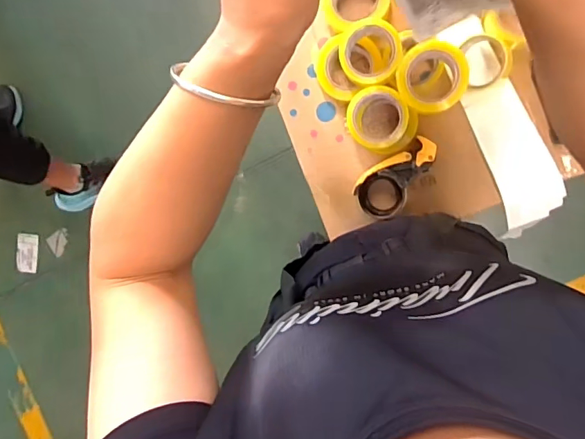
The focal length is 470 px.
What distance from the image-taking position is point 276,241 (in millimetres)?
1533

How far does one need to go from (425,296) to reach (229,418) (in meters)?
0.144

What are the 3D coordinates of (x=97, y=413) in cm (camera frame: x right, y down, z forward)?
(-11.9, 11.9, 29.3)

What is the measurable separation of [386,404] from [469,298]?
0.315 ft

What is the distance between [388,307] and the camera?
307 mm

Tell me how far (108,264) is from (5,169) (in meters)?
1.050

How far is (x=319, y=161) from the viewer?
2.993 ft

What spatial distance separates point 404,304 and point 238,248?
1.239m

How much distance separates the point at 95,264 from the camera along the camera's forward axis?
0.335 meters

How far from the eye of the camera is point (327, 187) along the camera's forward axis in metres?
0.911

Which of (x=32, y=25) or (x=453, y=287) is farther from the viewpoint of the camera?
(x=32, y=25)

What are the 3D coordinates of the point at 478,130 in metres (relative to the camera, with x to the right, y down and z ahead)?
(0.354, -0.169, 0.886)

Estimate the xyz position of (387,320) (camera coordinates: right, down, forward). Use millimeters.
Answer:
(59, 63, 291)

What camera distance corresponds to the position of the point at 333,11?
0.840 m

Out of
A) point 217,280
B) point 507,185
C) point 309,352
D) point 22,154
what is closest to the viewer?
point 309,352

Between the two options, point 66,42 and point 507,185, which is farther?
point 66,42

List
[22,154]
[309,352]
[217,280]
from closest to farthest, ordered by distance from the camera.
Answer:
[309,352]
[22,154]
[217,280]

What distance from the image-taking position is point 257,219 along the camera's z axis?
59.66 inches

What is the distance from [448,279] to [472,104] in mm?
661

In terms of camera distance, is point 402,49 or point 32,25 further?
point 32,25

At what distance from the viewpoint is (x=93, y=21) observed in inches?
70.96

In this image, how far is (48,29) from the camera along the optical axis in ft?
5.896

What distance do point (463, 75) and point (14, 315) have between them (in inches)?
65.67
